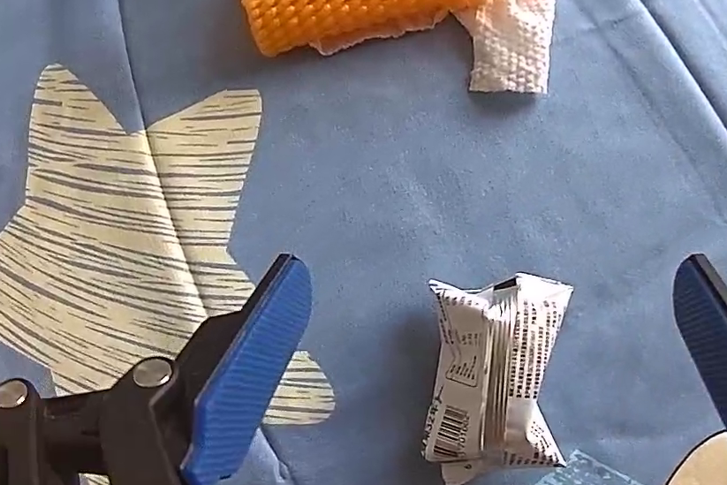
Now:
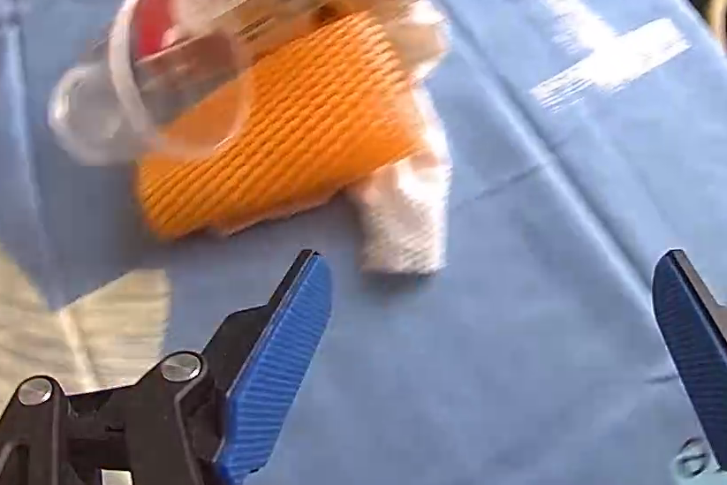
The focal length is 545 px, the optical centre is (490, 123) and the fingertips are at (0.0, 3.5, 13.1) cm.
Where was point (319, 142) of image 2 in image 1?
out of view
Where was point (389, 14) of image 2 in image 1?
out of view
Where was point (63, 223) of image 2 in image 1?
[149, 48]
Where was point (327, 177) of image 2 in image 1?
out of view
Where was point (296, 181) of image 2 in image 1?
out of view
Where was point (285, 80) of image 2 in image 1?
out of view
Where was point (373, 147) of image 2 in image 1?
out of view
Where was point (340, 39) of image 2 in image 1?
out of view
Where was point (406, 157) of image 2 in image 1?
out of view
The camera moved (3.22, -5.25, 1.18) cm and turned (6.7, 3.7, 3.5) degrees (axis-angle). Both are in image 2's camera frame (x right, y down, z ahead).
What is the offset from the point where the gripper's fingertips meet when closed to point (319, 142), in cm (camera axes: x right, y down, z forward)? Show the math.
Same point in image 1: out of view, so can't triangulate
Estimated depth ≈ 23.4 cm
Right of the camera ≈ -7.6 cm
Down from the camera ≈ 0.9 cm
Offset = (right, down, depth) - fingertips = (-7.6, 0.9, 23.4) - (0.0, 3.5, 13.1) = (-7.6, -2.6, 10.3) cm
Between the fingers? no
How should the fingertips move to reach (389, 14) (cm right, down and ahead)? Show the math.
Same point in image 1: out of view, so can't triangulate
Estimated depth ≈ 27.2 cm
Right of the camera ≈ -5.2 cm
Down from the camera ≈ -5.6 cm
Offset = (right, down, depth) - fingertips = (-5.2, -5.6, 27.2) - (0.0, 3.5, 13.1) = (-5.2, -9.1, 14.1) cm
Between the fingers? no
